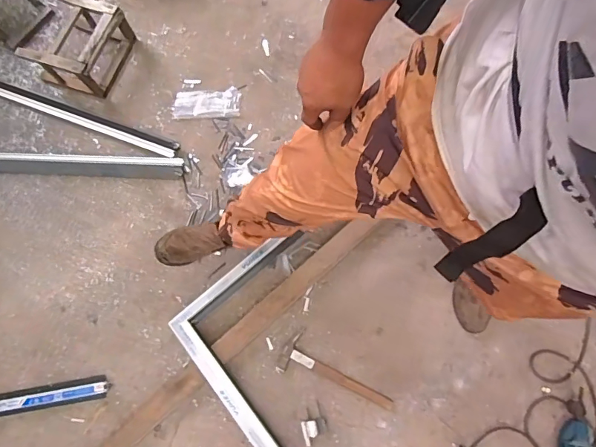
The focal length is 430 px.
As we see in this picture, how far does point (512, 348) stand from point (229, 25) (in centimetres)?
130.6

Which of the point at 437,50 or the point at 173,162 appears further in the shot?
the point at 173,162

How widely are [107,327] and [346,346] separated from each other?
701 millimetres

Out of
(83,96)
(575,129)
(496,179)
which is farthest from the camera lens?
(83,96)

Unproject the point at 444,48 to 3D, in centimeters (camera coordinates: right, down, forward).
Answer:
(15.9, -19.1, 47.8)

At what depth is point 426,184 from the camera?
0.54 metres

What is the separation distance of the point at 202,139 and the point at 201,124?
0.05 metres

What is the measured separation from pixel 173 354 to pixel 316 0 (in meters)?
1.22

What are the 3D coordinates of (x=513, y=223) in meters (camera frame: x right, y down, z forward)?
(0.162, -0.001, 0.344)

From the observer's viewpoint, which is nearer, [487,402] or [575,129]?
[575,129]

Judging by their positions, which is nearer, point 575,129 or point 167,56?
point 575,129

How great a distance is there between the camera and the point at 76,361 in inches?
47.98

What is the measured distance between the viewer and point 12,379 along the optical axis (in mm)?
1184

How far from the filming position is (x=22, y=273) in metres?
1.26

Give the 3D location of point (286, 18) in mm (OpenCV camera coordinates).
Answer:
(-39, -685, 1411)

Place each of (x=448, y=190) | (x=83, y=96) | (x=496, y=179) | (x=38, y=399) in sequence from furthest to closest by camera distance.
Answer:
(x=83, y=96) > (x=38, y=399) > (x=448, y=190) > (x=496, y=179)

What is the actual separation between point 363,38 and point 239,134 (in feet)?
3.15

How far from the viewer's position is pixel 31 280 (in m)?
1.26

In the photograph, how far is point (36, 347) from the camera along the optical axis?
3.999ft

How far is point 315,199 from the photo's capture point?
0.66 m

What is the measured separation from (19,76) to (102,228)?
62.1cm

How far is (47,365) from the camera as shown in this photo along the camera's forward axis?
1.21 m

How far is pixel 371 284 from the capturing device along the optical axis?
4.233ft
